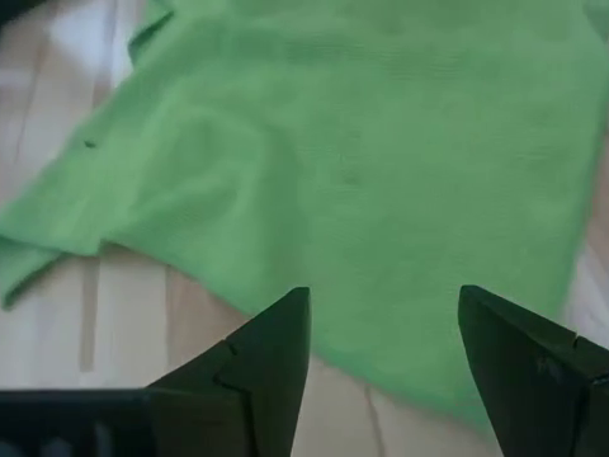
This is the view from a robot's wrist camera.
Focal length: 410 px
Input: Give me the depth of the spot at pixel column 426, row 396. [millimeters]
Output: 140 millimeters
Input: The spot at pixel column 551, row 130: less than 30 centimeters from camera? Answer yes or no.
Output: Yes
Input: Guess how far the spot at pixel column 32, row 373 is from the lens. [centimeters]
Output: 22.4 centimeters
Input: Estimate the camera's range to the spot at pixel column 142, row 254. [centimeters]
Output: 22.5 centimeters
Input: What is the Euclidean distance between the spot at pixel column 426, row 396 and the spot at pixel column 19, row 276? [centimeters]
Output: 24.0 centimeters
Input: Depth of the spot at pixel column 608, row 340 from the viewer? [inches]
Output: 4.9 inches
